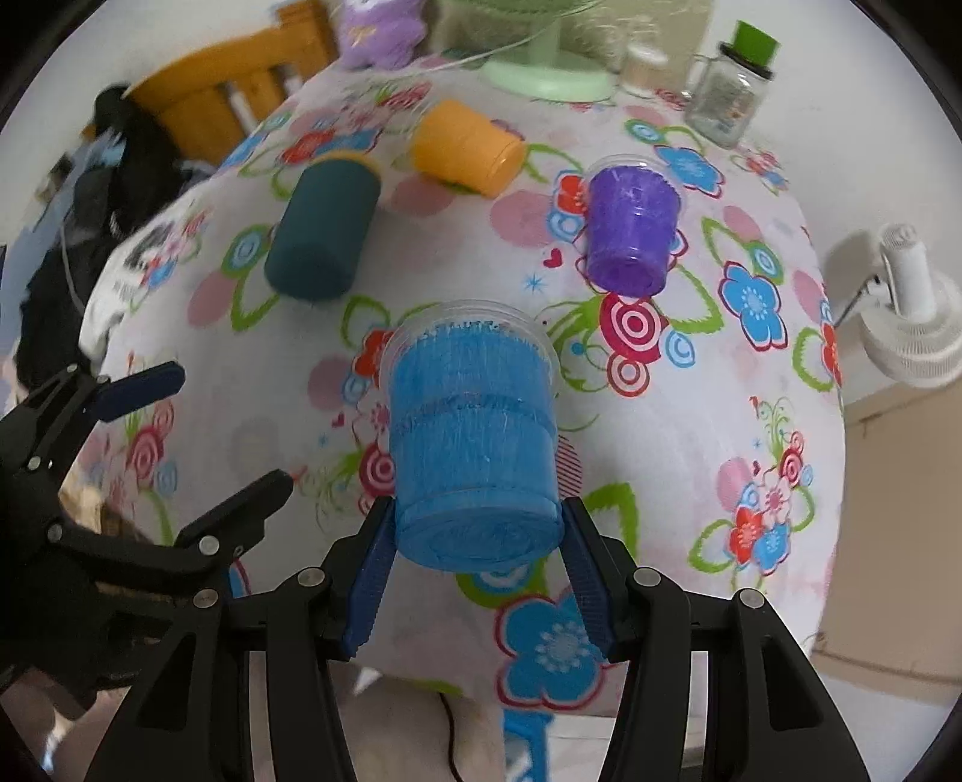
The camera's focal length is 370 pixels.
If the robot picked up the blue cup located at x=469, y=373, which way would it have to carry it in the image to reach the orange cup located at x=456, y=145, down or up? up
Is the blue cup located at x=469, y=373 too wide for fingers limited to a 7 centimetres opening? Reply YES or NO. NO
Does sliding the orange cup located at x=456, y=145 across to the blue cup located at x=469, y=373 bring it closer to the camera or take it farther from the camera? closer
